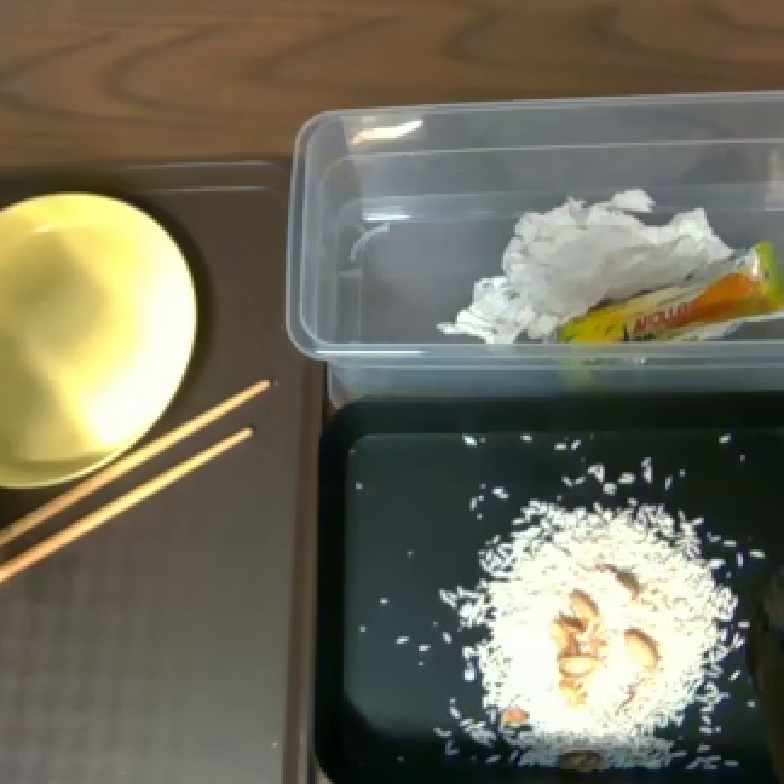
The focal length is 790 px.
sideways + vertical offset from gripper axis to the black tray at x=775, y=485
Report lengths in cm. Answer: right: 22.0; down: 16.4
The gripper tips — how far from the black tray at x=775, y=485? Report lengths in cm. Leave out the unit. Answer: 38.7
